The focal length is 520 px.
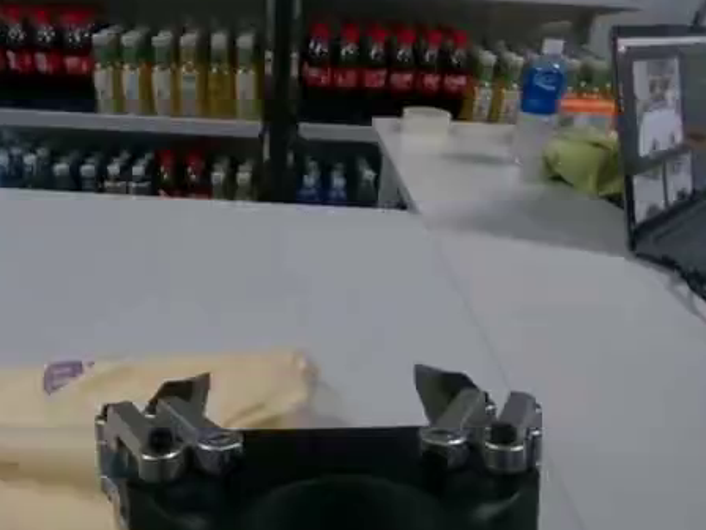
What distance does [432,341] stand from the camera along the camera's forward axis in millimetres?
443

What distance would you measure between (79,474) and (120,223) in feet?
1.208

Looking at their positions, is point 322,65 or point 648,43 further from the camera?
point 322,65

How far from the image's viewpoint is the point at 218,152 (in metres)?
1.556

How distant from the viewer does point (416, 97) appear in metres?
1.408

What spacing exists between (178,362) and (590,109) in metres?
0.971

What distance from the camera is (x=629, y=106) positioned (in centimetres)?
63.5

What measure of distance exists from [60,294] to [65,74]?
3.598 ft

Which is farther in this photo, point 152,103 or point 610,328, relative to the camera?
point 152,103

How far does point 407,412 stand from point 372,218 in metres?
0.345

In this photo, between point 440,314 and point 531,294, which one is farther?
point 531,294

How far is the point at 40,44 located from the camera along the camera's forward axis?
1.241m

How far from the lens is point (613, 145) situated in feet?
2.929

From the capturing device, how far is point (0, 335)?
1.246 feet

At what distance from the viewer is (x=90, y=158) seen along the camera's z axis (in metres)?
1.444

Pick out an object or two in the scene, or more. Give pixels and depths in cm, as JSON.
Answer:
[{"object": "T-shirt", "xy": [29, 415], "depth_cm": 31.3}]

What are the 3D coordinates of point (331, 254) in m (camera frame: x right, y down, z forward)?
(-0.024, -0.011, 0.568)

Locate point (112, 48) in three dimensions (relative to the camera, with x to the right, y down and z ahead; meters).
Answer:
(-0.614, -0.554, 1.282)
